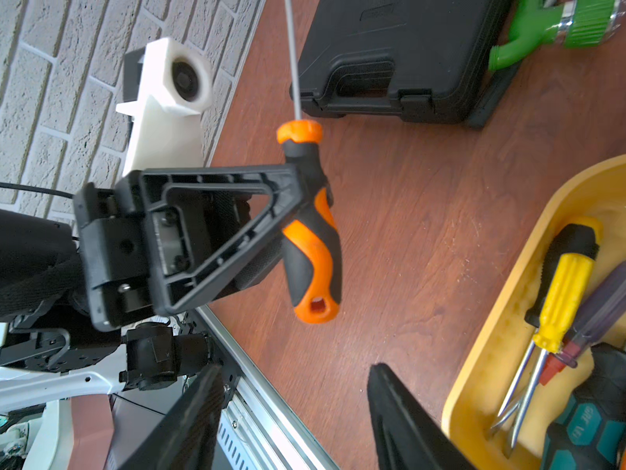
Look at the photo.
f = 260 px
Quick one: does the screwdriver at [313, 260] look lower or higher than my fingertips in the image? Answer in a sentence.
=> In the image, the screwdriver at [313, 260] appears higher than the fingertips.
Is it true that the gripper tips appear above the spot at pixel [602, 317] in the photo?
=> No.
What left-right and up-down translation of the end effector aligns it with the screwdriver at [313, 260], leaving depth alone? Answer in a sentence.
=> To point right at the screwdriver at [313, 260], I need to shift 0.6cm right and 2.7cm up.
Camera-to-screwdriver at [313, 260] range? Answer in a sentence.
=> From the viewpoint of this photo, the screwdriver at [313, 260] is 11.3cm away.
